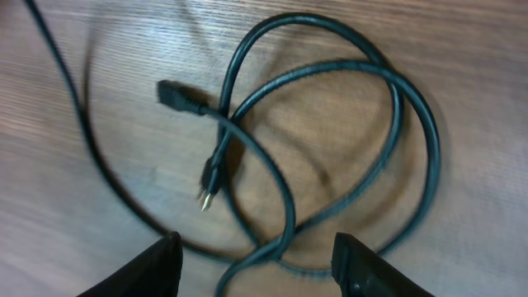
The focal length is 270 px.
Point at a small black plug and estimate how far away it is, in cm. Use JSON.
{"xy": [175, 98], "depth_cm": 16.6}
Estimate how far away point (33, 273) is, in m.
0.267
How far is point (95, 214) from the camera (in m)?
0.220
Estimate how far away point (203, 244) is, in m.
0.195
